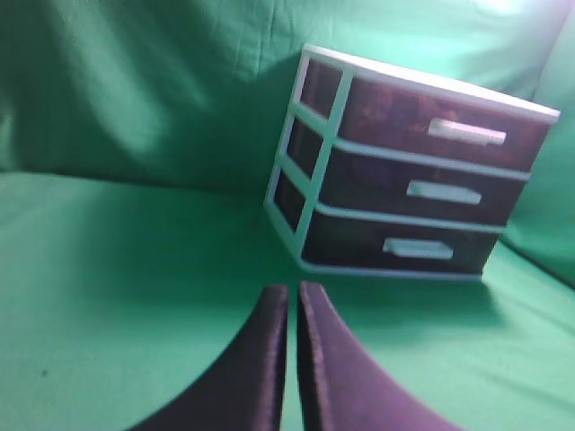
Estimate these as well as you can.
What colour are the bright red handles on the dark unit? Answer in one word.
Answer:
Pale, not red.
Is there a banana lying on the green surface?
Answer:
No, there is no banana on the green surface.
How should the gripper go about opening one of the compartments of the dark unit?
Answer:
Grip its pale handle and pull it gently straight out.
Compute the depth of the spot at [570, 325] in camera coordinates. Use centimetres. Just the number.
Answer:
67.2
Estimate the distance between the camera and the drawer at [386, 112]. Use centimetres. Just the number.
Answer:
56.5
